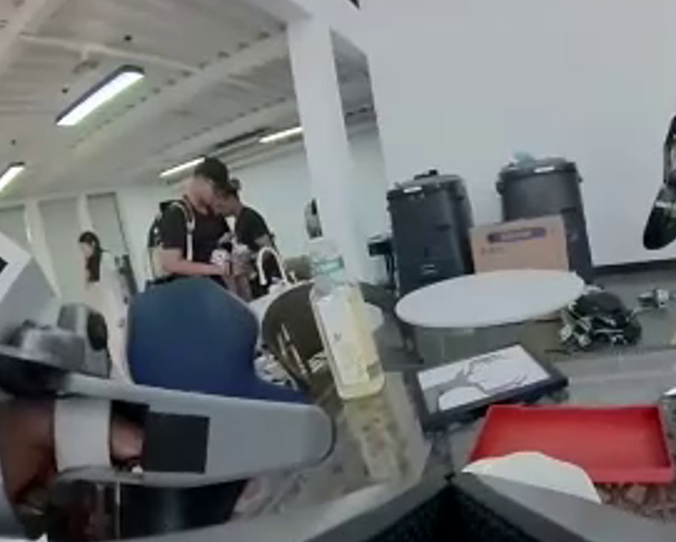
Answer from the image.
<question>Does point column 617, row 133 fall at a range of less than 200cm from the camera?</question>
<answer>Nope.</answer>
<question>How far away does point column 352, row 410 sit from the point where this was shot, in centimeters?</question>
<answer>Roughly 53.6cm.</answer>
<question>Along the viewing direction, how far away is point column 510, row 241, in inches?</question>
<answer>86.3in, roughly.</answer>
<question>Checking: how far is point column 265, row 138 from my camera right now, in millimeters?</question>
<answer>It's roughly 5475mm from the lens.</answer>
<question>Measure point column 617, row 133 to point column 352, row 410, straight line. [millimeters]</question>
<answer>3179mm or so.</answer>
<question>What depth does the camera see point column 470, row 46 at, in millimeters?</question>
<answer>I'd say 2822mm.</answer>
